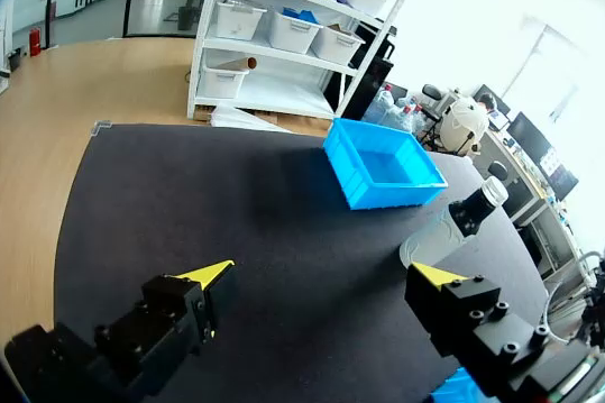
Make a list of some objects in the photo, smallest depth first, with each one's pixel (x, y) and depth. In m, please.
- white bottle: [457, 223]; 0.288 m
- blue plastic bin: [374, 165]; 0.513 m
- white storage bin: [235, 20]; 1.056 m
- white metal shelf: [259, 46]; 1.190 m
- white storage bin: [296, 35]; 1.202 m
- cardboard tube: [247, 63]; 1.258 m
- white storage bin: [213, 83]; 1.299 m
- white storage bin: [332, 45]; 1.337 m
- white metal shelf: [258, 91]; 1.604 m
- white bottle: [383, 101]; 1.952 m

